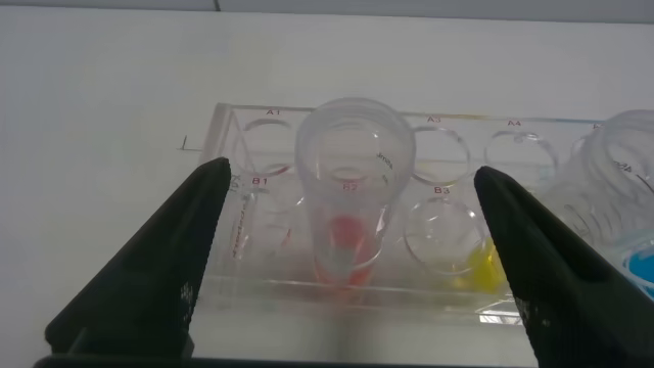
Query: What's the 3D distance the spot at x=20, y=25 to the spot at x=55, y=311, in mm?
Result: 277
Query: Give the depth of the spot at x=115, y=27 relative to the camera. Use mm.
Result: 295
Query: The spot at x=157, y=130 is further than the spot at x=55, y=311 by how much, in mm?
Result: 60
Query: need distance the spot at x=221, y=188 to the spot at x=164, y=136
Use mm.
Result: 151
Query: Report the depth value at the spot at x=20, y=25. Use mm.
Result: 297
Query: Which sits closer to the camera, the spot at x=217, y=270 or the spot at x=164, y=136, in this frame?
Result: spot at x=217, y=270
Query: Please tell me the depth of the spot at x=221, y=188 as seen from the camera. Use mm.
Result: 111
Query: What's the straight distance from the spot at x=217, y=270 over to the spot at x=115, y=27, in mm?
Result: 253
